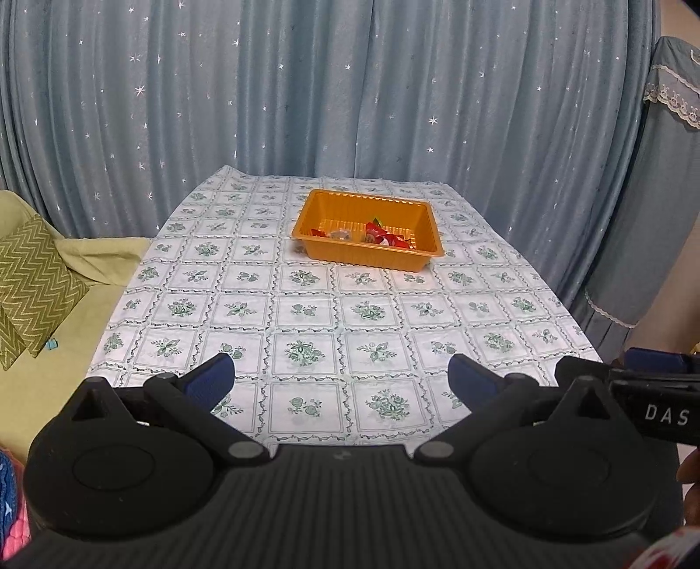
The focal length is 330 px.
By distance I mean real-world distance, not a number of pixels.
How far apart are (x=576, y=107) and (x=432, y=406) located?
1.358 m

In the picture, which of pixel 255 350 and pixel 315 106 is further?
pixel 315 106

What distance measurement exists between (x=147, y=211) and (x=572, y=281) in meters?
1.916

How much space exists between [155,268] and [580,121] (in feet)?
5.192

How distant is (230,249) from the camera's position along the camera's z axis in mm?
629

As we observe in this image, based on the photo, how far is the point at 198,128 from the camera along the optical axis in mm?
904

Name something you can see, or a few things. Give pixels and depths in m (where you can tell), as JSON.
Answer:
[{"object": "orange plastic tray", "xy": [396, 258], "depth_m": 0.589}, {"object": "zigzag cushion", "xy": [31, 280]}]

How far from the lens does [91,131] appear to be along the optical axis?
0.827 meters

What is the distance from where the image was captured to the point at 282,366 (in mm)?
416

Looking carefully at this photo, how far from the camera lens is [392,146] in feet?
3.393

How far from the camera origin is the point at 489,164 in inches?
43.45

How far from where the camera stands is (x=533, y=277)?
0.627 meters

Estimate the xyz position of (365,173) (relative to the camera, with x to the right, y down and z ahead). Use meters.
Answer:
(0.081, -0.345, 1.053)

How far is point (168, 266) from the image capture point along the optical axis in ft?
1.865

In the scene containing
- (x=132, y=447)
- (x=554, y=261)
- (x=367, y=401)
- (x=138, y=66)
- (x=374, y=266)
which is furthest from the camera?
(x=554, y=261)

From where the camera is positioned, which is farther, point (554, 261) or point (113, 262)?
point (554, 261)

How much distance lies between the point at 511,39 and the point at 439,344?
42.75 inches

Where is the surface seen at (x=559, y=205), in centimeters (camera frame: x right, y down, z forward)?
(100.8, -33.0, 123.6)
